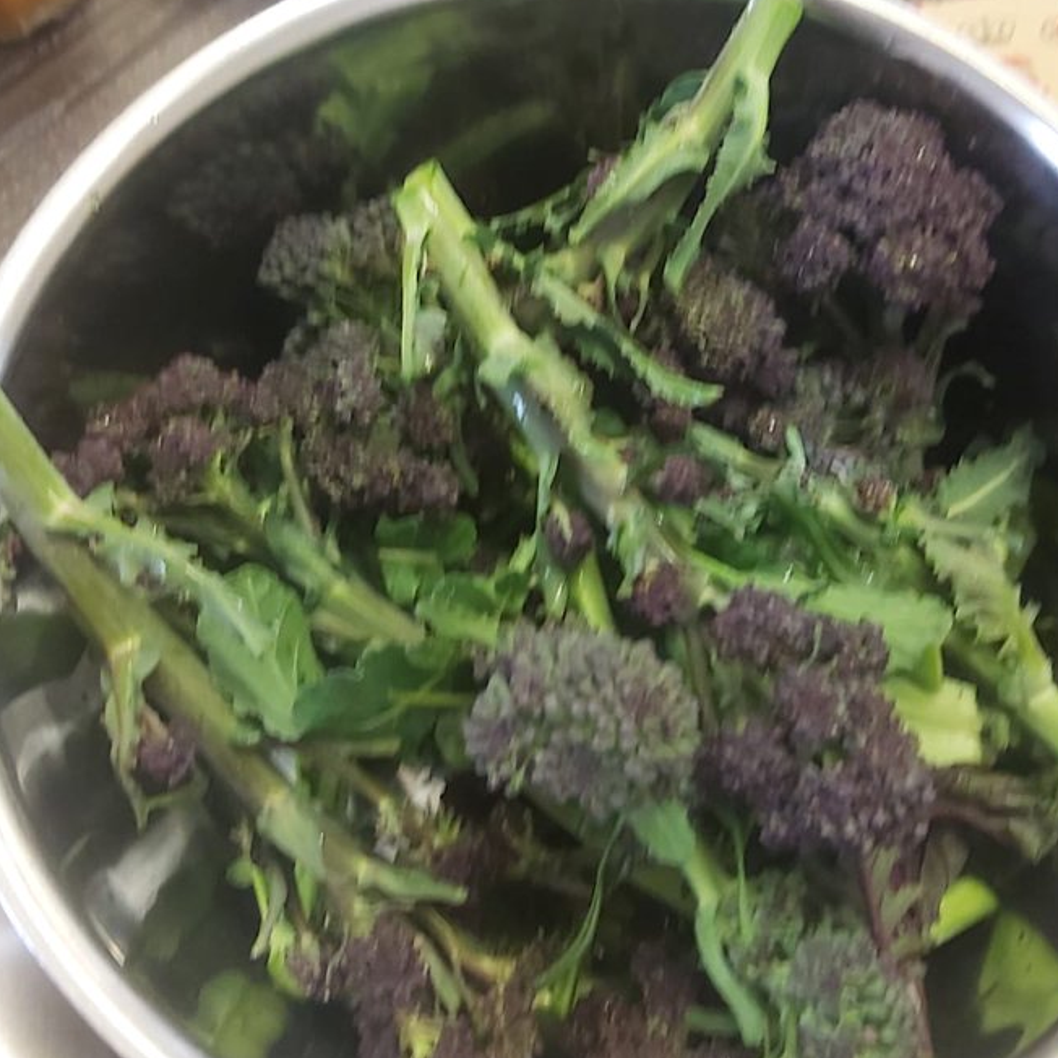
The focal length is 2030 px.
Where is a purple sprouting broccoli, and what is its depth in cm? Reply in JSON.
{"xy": [813, 732], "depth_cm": 30.6}
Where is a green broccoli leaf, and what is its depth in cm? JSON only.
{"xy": [263, 654], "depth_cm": 32.0}
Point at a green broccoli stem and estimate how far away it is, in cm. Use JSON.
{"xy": [143, 632], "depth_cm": 32.6}
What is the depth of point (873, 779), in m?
0.305
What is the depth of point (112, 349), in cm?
35.4
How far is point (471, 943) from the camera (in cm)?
33.0
